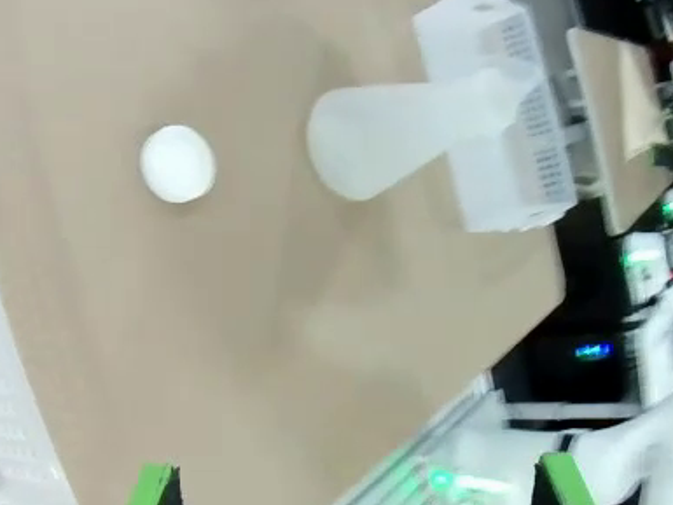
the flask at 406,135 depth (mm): 543
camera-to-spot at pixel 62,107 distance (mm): 373
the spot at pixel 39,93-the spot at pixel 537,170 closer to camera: spot at pixel 39,93
